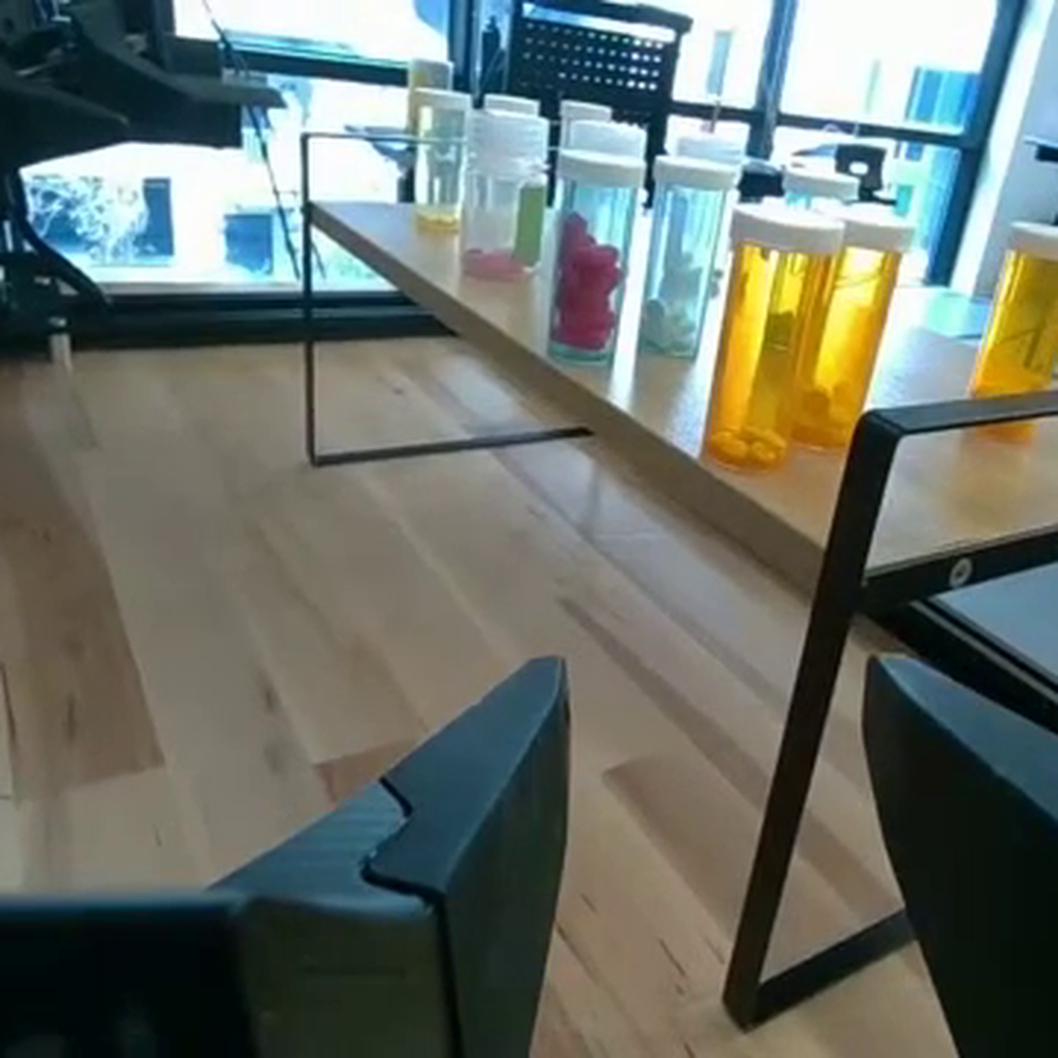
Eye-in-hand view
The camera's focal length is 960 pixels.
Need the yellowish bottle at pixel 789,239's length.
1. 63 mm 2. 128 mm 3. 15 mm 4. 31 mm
1
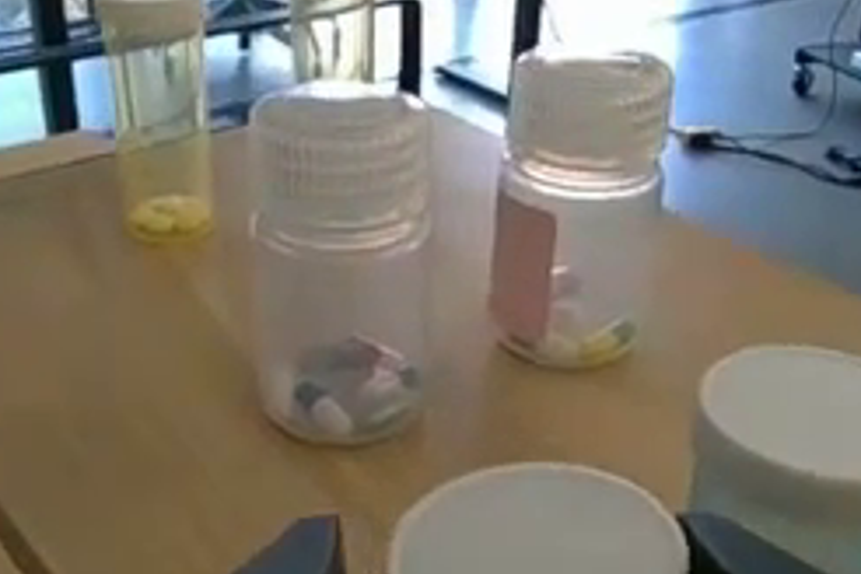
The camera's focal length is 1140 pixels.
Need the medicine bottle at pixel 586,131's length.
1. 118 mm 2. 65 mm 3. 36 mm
2
